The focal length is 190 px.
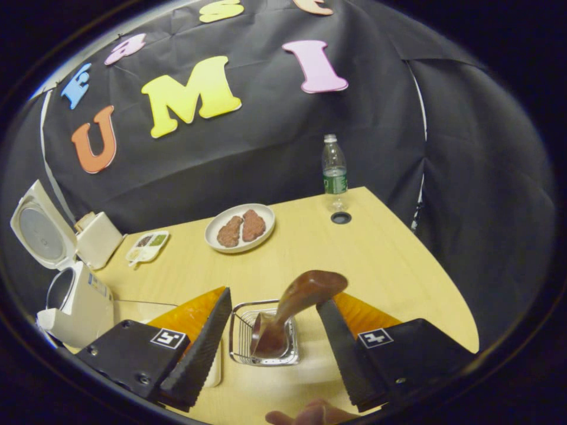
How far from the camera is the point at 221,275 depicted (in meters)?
0.36

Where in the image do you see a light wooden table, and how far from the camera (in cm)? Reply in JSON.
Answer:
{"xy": [396, 265], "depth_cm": 29.0}

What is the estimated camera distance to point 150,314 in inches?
10.36

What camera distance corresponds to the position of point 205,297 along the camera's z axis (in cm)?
11.5

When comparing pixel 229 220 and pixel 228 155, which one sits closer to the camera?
pixel 229 220

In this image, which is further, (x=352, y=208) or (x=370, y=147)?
(x=370, y=147)

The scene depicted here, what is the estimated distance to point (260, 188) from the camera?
0.66 m

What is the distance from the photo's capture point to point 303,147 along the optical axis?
60.5 centimetres

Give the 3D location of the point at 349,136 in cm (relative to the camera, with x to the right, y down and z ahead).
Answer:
(24.0, -30.9, 59.4)

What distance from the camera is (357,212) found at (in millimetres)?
460

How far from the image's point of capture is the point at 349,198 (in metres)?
0.53

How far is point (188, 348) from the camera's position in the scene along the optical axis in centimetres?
5.7

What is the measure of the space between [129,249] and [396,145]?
3.674ft

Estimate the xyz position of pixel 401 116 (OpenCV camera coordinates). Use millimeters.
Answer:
(481, -438, 553)

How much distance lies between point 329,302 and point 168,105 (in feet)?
2.51

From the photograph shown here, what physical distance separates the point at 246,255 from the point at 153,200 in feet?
1.65

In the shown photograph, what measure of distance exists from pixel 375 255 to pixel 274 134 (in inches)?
19.80
